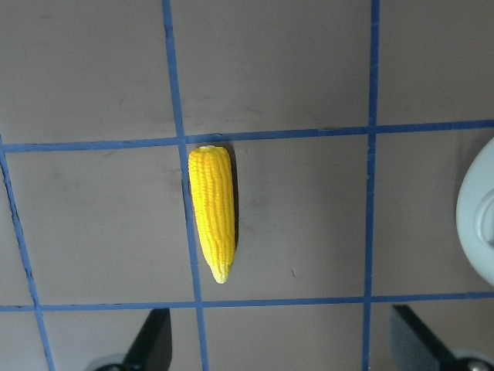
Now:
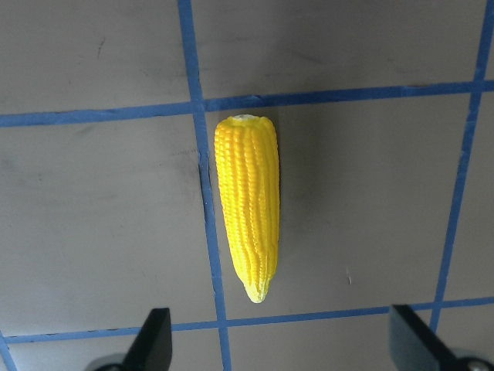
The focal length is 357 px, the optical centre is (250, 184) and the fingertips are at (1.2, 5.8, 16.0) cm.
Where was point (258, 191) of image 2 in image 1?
[215, 195]
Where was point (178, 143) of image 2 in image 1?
[168, 164]
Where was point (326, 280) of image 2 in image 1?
[276, 272]
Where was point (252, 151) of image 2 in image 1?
[210, 168]
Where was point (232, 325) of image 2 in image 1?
[206, 306]
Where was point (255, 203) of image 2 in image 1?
[213, 203]
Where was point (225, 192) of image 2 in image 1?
[194, 196]
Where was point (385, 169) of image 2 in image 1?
[312, 187]
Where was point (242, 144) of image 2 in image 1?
[203, 163]
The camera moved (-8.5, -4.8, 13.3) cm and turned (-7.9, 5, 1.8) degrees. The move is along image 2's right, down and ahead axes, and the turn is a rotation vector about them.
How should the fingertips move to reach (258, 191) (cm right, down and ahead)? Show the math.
Match in image 1: (215, 195)
Lens distortion: small
With the camera's turn undone = (215, 195) rotated by (7.9, -5, -1.8) degrees = (182, 147)
Parallax in x = 182 - 258 = -76 px
Pixels from centre = 182 - 250 = -68 px
Depth = (focal length * move right - pixels from centre * move ahead) / parallax = (357 * (-8.5) - (-68) * 13.3) / (-76) = (-3034.5 - (-904.4)) / (-76) = -2130.1 / (-76) = 28.0 cm
Right of the camera = (x - centre x) * depth / focal length = (258 - 250) * 28.0 / 357 = 0.6 cm
Down from the camera = (y - centre y) * depth / focal length = (191 - 184) * 28.0 / 357 = 0.5 cm
From the fingertips = (right, down, depth) - fingertips = (0.6, 0.5, 28.0) - (1.2, 5.8, 16.0) = (-0.6, -5.3, 12.0) cm
Between the fingers? no
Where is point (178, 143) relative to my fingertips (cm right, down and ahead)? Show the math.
Match in image 1: (168, 164)
Lens distortion: small
With the camera's turn undone = (168, 164) rotated by (7.9, -5, -1.8) degrees = (131, 116)
Parallax in x = 131 - 178 = -47 px
Pixels from centre = 131 - 250 = -119 px
Depth = (focal length * move right - pixels from centre * move ahead) / parallax = (357 * (-8.5) - (-119) * 13.3) / (-47) = (-3034.5 - (-1582.7)) / (-47) = -1451.8 / (-47) = 30.9 cm
Right of the camera = (x - centre x) * depth / focal length = (178 - 250) * 30.9 / 357 = -6.2 cm
Down from the camera = (y - centre y) * depth / focal length = (143 - 184) * 30.9 / 357 = -3.5 cm
From the fingertips = (right, down, depth) - fingertips = (-6.2, -3.5, 30.9) - (1.2, 5.8, 16.0) = (-7.4, -9.3, 14.9) cm
Between the fingers? no
